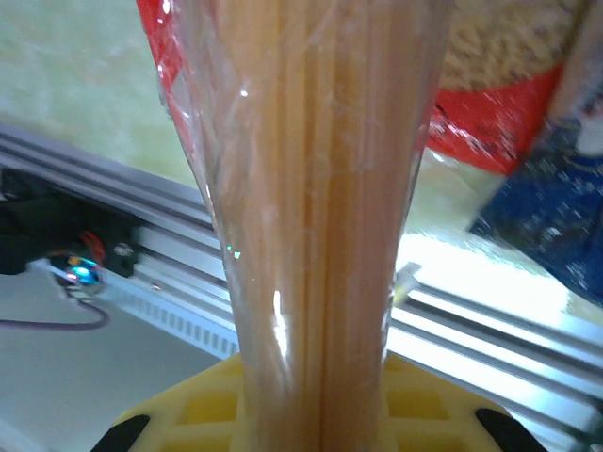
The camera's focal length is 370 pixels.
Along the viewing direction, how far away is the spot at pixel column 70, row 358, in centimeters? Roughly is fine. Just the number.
46
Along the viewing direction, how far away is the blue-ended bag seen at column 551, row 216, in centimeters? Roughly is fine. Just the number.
19
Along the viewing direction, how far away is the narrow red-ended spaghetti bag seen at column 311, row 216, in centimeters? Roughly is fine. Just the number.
5
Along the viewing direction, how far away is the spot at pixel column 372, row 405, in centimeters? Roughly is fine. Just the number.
6
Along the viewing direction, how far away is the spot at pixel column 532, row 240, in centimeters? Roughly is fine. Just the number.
19
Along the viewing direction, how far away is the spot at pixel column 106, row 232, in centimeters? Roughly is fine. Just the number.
37
